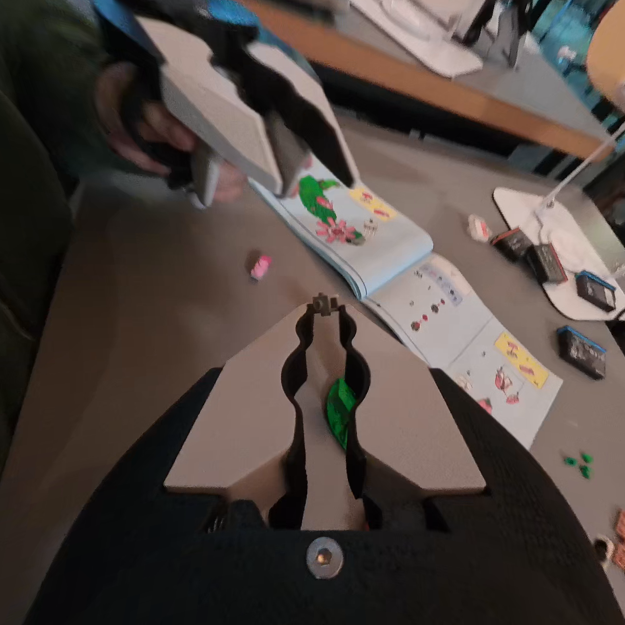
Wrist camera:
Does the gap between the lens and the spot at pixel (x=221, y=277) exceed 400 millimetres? No
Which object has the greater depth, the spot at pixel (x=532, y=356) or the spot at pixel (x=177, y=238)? spot at pixel (x=532, y=356)
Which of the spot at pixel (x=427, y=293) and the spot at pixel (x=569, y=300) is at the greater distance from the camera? spot at pixel (x=569, y=300)
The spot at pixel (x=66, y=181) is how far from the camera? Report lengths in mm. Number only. 263
